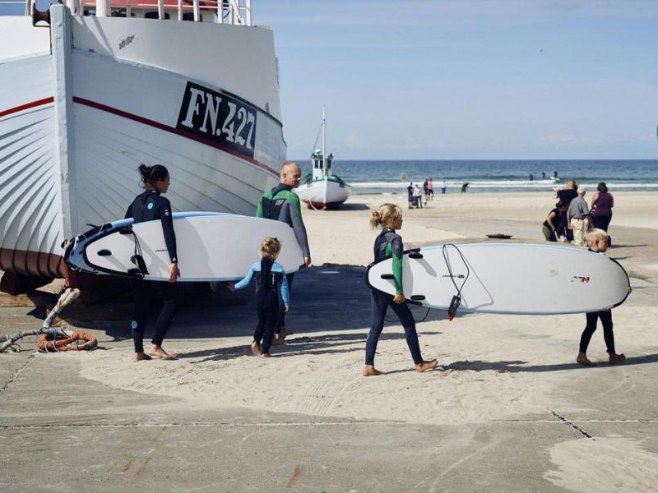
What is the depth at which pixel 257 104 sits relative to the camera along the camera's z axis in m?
11.3

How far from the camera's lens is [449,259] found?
8167 millimetres

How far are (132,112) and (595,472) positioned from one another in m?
6.34

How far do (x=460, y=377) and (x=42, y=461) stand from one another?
359cm

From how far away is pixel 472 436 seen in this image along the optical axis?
6.02 m

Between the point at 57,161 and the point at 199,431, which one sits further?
the point at 57,161

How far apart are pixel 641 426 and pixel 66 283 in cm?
675

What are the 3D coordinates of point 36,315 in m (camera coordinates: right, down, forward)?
(-3.72, 0.88, 11.61)

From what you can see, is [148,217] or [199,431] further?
[148,217]

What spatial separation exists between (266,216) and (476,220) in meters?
22.9

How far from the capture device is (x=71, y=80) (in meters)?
9.27

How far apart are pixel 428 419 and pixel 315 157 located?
44.7 metres

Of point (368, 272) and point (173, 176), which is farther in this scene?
point (173, 176)

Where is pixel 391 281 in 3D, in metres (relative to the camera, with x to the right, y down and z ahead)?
(0.54, 0.30, 7.73)

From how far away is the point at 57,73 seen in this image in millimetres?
9202

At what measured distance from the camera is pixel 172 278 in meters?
8.53

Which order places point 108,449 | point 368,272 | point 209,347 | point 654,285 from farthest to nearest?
point 654,285 > point 209,347 > point 368,272 > point 108,449

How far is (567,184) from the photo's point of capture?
1896cm

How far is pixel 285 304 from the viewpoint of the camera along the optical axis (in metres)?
8.63

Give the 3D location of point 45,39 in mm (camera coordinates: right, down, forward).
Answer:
(-2894, -2127, 9313)

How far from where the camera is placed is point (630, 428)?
611cm

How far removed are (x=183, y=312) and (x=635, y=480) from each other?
7746mm

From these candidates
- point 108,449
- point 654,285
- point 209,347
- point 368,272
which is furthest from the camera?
point 654,285
